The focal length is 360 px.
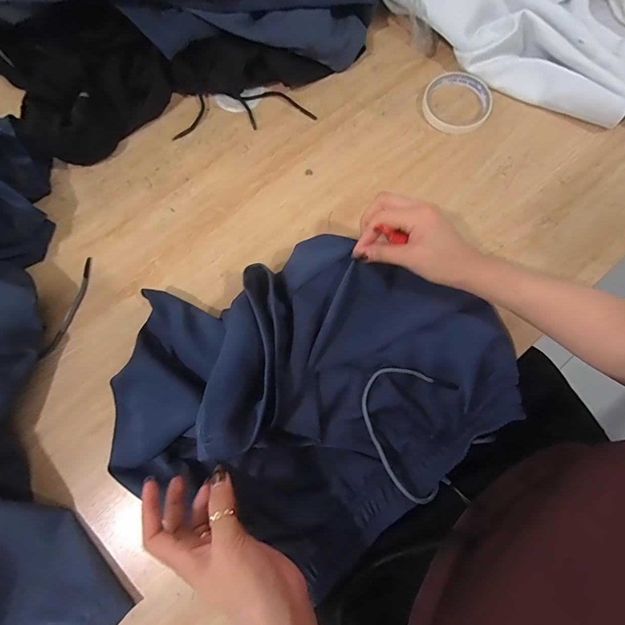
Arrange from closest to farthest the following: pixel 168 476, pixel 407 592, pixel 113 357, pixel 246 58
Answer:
pixel 407 592 → pixel 168 476 → pixel 113 357 → pixel 246 58

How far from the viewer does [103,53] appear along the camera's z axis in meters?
0.44

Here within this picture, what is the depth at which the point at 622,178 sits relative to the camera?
465 mm

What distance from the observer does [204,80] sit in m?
0.48

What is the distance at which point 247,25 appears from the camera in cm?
43.3

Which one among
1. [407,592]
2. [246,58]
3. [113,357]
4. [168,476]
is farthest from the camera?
[246,58]

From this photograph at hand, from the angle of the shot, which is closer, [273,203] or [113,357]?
[113,357]

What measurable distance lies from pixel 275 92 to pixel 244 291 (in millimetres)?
302

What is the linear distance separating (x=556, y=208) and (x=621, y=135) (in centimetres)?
14.0

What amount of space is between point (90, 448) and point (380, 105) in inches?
21.71

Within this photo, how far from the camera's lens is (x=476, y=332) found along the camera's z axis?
388 millimetres

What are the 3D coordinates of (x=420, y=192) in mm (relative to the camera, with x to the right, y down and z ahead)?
(135, -151, 454)

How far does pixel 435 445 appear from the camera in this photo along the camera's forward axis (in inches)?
14.54

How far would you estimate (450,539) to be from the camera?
32.0cm

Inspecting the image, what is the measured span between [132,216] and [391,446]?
0.41 metres

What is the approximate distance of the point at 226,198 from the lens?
0.46 metres

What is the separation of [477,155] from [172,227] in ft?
1.32

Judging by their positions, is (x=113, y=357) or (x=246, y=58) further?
(x=246, y=58)

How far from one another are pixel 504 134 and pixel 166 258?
1.526 ft

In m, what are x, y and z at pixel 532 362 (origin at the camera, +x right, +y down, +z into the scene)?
(0.273, 0.062, 0.447)

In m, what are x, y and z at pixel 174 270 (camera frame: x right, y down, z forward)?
(-0.167, -0.051, 0.443)

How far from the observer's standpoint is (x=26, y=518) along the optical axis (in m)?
0.35

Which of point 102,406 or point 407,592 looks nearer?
point 407,592
